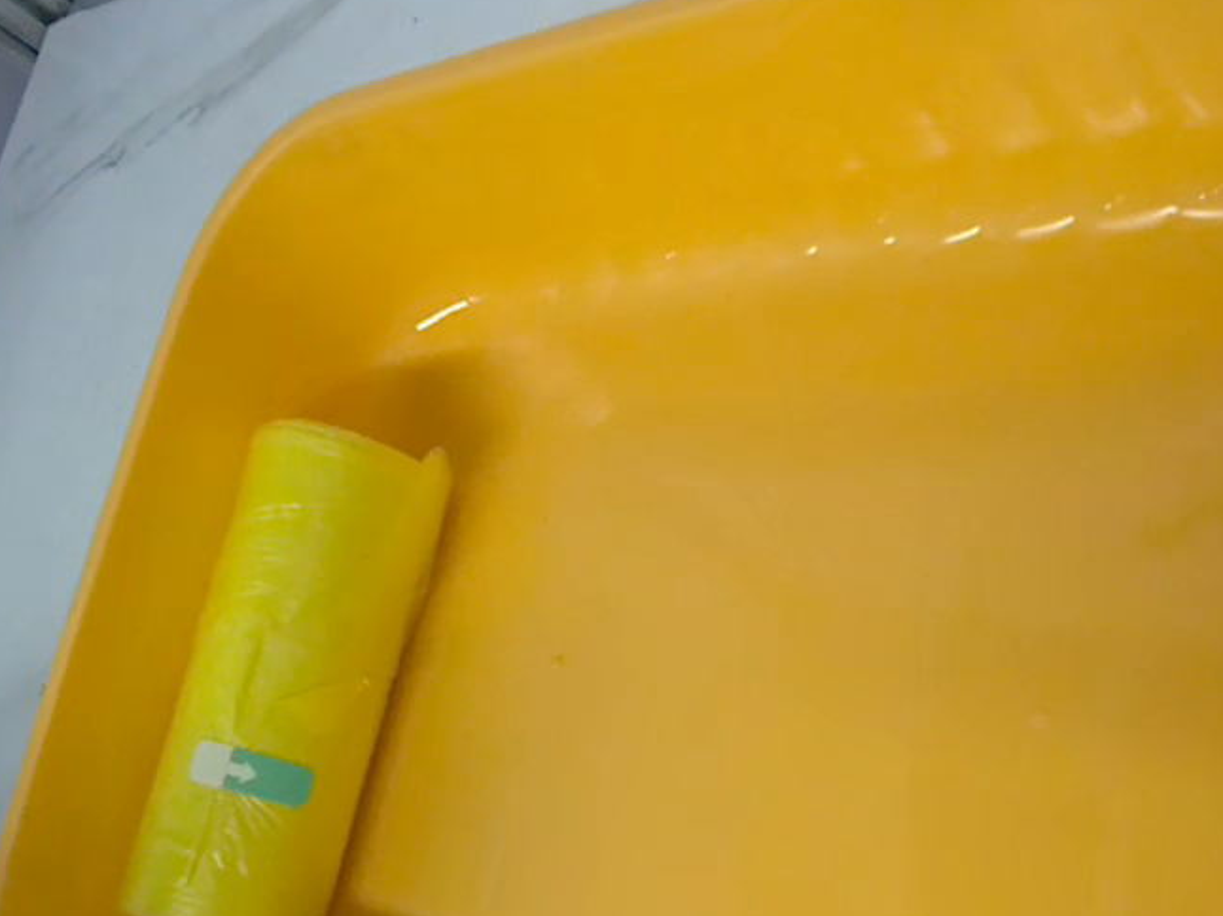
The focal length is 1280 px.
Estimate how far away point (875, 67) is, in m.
0.267
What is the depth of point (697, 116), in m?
0.295
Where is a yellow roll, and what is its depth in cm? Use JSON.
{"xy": [317, 585], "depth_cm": 33.6}
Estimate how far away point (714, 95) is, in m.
0.287
